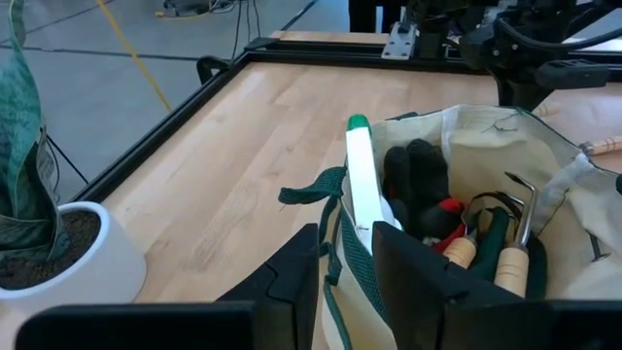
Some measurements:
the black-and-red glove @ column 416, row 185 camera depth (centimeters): 23.8
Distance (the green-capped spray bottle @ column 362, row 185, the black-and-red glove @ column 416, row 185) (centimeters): 9.2
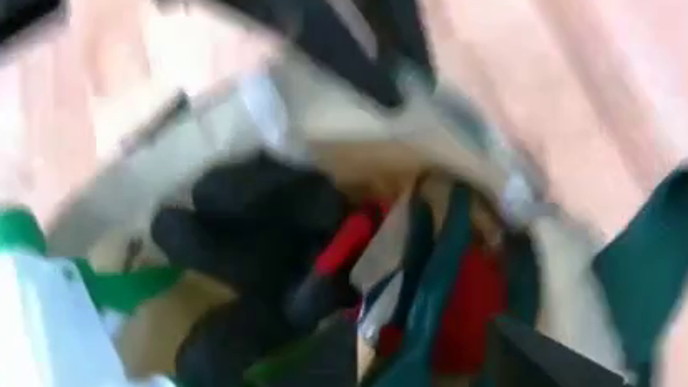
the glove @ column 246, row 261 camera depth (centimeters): 17.1
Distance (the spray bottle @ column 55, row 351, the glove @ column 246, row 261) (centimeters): 6.0
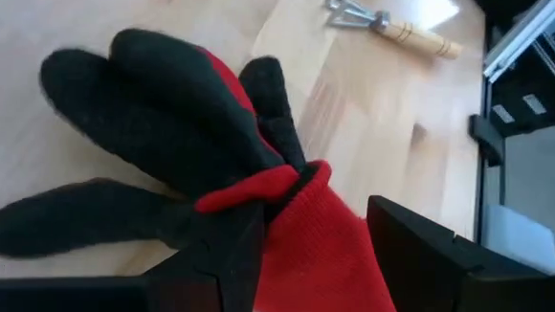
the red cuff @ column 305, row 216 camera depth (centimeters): 9.3
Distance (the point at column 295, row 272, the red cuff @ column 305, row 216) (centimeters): 1.9
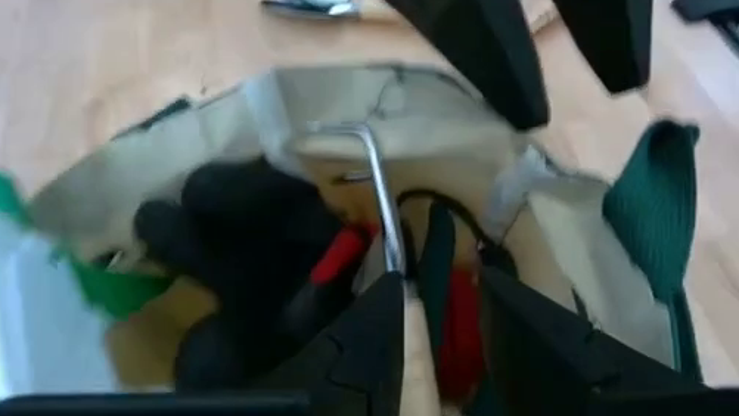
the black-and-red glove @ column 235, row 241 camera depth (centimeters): 14.9
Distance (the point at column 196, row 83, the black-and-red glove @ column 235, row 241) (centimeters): 22.1
